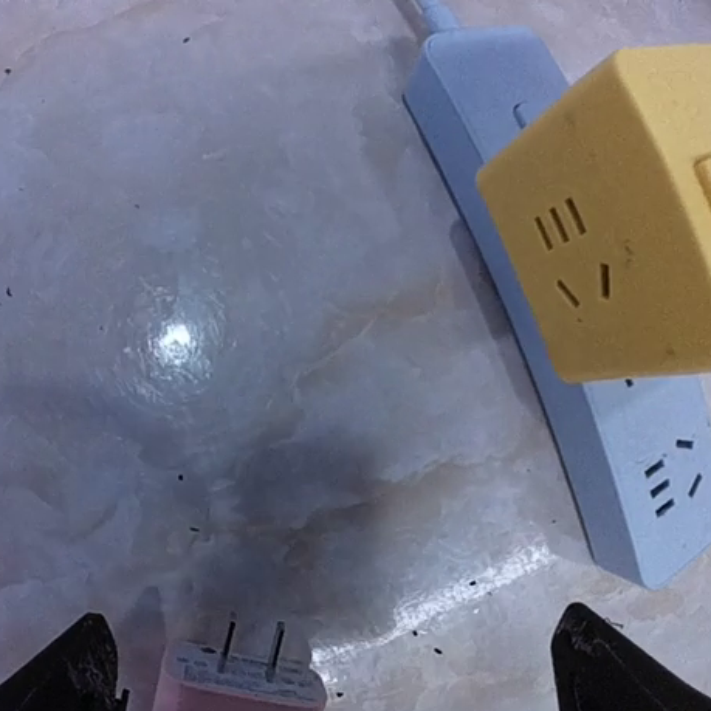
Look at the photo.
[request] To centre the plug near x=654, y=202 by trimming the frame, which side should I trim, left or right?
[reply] Left.
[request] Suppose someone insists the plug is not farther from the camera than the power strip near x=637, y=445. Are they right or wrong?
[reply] Right.
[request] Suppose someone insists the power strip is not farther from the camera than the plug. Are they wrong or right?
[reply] Wrong.
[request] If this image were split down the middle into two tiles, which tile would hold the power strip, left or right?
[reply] Right.
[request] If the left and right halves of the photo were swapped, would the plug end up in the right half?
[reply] No.
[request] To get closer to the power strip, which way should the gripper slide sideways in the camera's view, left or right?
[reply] Right.
